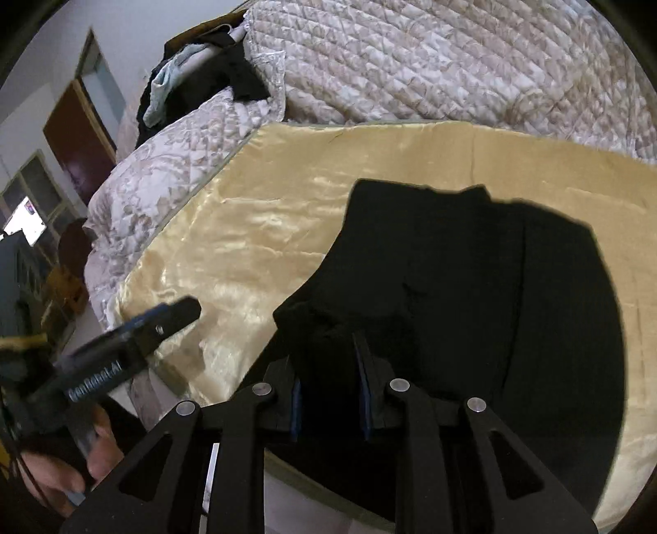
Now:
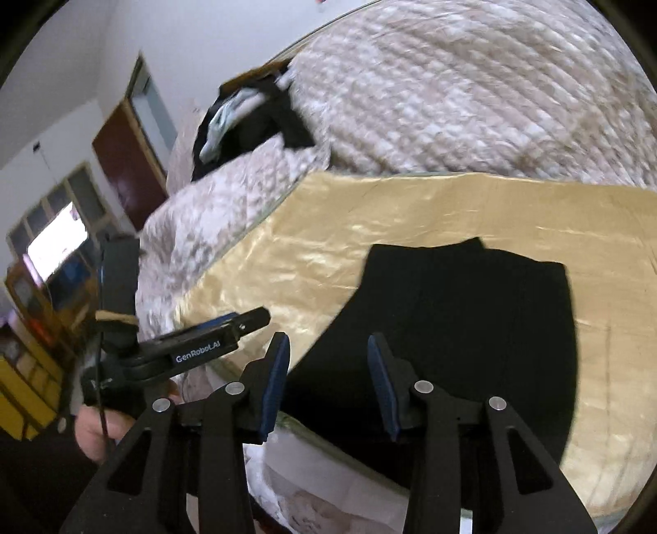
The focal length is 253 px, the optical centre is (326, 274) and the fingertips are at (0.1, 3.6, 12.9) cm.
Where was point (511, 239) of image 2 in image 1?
[509, 194]
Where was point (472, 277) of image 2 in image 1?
[481, 237]
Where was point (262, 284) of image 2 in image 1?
[206, 257]
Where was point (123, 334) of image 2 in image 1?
[17, 365]
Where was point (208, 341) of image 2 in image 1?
[104, 364]
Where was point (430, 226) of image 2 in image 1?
[410, 176]
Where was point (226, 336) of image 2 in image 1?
[130, 351]
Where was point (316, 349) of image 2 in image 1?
[274, 343]
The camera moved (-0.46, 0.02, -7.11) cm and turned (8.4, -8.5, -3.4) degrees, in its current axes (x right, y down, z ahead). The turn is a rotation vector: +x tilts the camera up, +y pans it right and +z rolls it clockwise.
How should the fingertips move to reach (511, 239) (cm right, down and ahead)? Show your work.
Same point in image 1: (509, 194)
Lens distortion: too large to triangulate
Depth by eye ≈ 23.3 cm
Right of the camera ≈ 21.4 cm
Down from the camera ≈ -4.1 cm
From the fingertips = (right, down, depth) - fingertips = (21.4, -4.1, 23.3) - (0.1, 3.6, 12.9) = (21.3, -7.7, 10.4) cm
If I closed now, would that point be between the fingertips? no
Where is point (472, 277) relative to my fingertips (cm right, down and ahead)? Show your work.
Same point in image 1: (481, 237)
Lens distortion: large, but it has little effect on this depth
Without the rotation = (481, 237) rotated by (-8.4, 8.5, 3.4) degrees = (538, 284)
Disparity in x = 538 - 472 = 66 px
Pixels from centre = 538 - 326 = 212 px
Depth = (focal length × move right - pixels from centre × move ahead) / disparity = (253 × (-0.46) - 212 × (-7.11)) / 66 = (-116.38 - (-1507.32)) / 66 = 1390.94 / 66 = 21.1 cm
Right of the camera ≈ 13.8 cm
Down from the camera ≈ 0.2 cm
From the fingertips = (right, down, depth) - fingertips = (13.8, 0.2, 21.1) - (0.1, 3.6, 12.9) = (13.7, -3.4, 8.2) cm
If I closed now, would that point be between the fingertips? no
